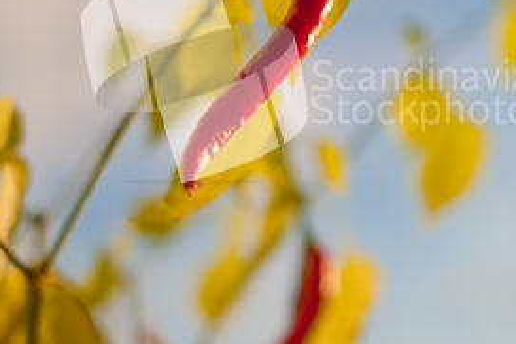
Along the viewing direction, how far away is the blurred leaf at <201, 197>, in cm? Round it. Tell me briefly.
=> 32 centimetres from the camera.
Distance of the yellow-green leaf at <339, 324> from the lens, in cm? Round it. Tell me briefly.
=> 52 centimetres or so.
Give me the direct distance from the yellow-green leaf at <339, 324> to the red chili pepper at <269, 55>. Measure in cm. Round it. Tell me briefly.
=> Around 21 centimetres.
The plant stem at <131, 116> — depth, in cm? Round it. Tell me briefly.
=> 35 centimetres.
